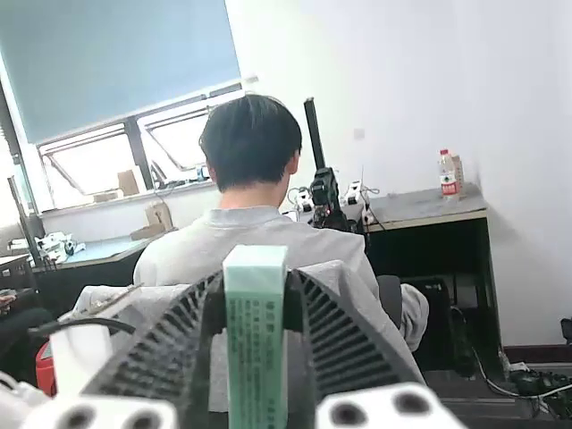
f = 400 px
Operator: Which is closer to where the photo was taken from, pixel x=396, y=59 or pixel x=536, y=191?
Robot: pixel x=536, y=191
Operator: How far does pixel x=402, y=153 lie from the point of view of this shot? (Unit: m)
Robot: 1.88
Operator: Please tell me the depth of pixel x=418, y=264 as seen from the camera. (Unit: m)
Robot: 1.68
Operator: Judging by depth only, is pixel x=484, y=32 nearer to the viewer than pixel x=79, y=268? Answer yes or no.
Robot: yes
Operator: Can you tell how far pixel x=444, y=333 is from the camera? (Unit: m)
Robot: 1.66
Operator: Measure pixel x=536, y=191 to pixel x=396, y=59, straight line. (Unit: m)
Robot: 0.81
